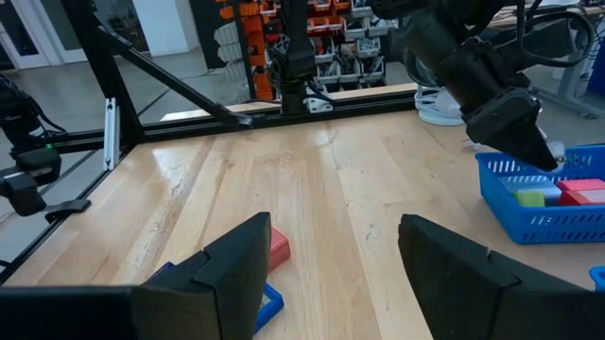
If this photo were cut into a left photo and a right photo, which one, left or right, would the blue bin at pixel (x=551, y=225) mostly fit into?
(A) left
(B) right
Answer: (B) right
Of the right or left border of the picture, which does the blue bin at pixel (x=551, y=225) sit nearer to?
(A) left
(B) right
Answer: (B) right
